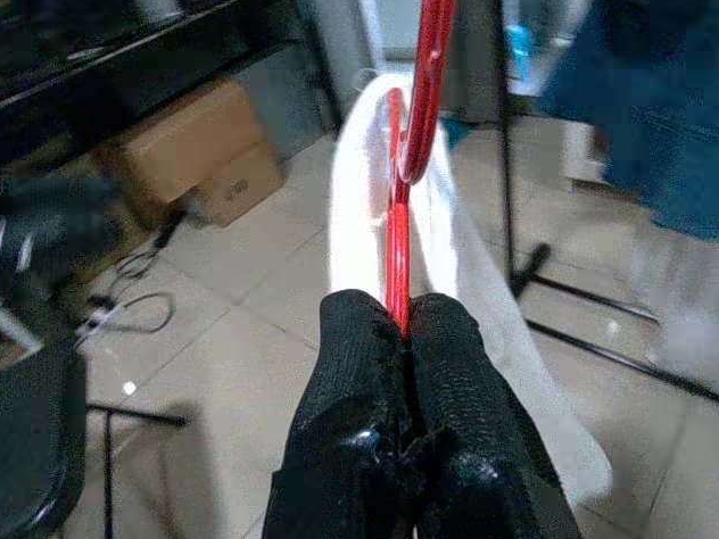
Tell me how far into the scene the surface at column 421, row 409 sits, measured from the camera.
Approx. 6.6 centimetres.
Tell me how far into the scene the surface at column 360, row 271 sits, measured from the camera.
Approx. 11.4 centimetres.
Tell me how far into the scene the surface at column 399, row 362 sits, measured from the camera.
Approx. 7.4 centimetres.
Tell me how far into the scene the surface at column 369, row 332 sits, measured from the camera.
Approx. 7.8 centimetres.
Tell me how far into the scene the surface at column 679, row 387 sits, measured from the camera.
Approx. 87.0 centimetres.
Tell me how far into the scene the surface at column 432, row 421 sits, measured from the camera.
Approx. 6.3 centimetres.
